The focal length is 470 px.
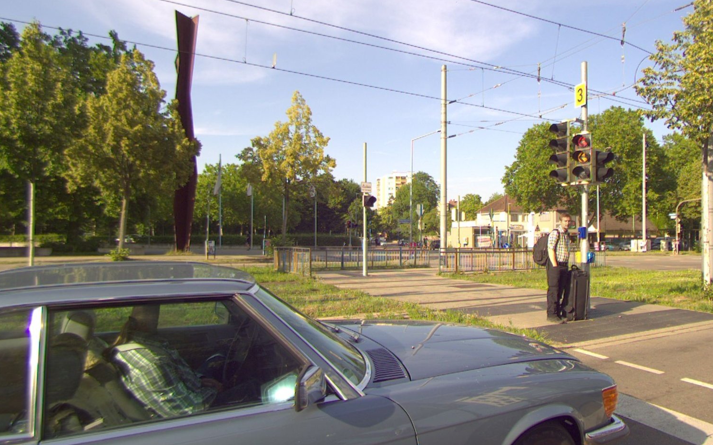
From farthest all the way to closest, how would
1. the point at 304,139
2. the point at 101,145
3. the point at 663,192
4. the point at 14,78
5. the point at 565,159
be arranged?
the point at 663,192 > the point at 304,139 > the point at 101,145 > the point at 14,78 > the point at 565,159

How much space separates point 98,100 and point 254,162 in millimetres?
9209

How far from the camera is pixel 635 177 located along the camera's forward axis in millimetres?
51696

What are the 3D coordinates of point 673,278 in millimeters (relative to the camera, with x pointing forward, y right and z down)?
(13898, 9849, 1667)

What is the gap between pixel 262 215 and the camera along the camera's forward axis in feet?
229

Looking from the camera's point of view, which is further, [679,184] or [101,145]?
[679,184]

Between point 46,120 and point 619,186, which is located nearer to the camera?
point 46,120

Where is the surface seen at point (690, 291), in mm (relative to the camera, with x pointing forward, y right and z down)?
(9619, 7202, 1428)

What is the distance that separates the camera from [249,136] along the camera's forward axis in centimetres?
3035

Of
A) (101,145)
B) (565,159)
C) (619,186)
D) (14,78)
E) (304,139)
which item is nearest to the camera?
(565,159)

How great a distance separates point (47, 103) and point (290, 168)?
17594 mm

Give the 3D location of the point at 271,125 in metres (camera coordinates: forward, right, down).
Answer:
(31.02, -5.46, -6.02)

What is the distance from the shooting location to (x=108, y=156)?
92.4ft

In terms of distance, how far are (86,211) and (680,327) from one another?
37.4m

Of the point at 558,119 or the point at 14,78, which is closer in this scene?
the point at 558,119

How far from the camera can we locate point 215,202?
69015 mm

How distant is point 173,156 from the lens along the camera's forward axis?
2700cm

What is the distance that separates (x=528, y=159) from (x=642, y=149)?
1276 cm

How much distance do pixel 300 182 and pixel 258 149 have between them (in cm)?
428

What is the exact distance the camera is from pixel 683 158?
6415 cm

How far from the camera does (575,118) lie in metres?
8.22

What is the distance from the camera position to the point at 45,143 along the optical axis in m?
13.2

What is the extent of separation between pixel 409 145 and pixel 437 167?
16759 mm
